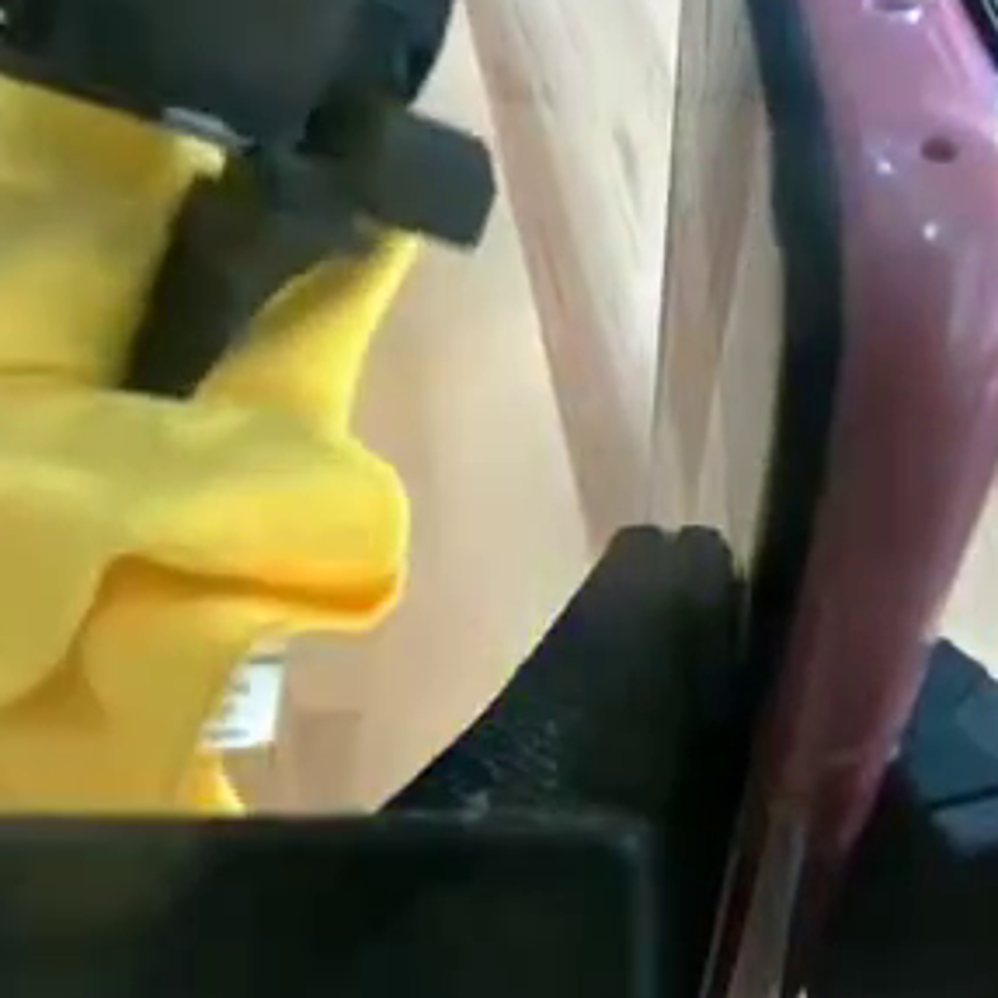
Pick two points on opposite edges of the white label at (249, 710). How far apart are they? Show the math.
Actual span ≈ 2.4 cm
Opposite edges: (231, 748), (279, 651)
Apparent span = √((279 − 231)² + (748 − 651)²) = 108 px
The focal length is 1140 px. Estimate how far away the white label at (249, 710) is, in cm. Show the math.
Distance from the camera = focal length × actual span / apparent span = 1140 × 2.4 / 108 = 25.3 cm
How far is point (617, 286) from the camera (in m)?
0.394
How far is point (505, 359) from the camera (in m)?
0.352
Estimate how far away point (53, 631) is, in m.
0.215
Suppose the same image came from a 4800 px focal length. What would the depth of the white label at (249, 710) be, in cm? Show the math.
Distance from the camera = focal length × actual span / apparent span = 4800 × 2.4 / 108 = 106.7 cm
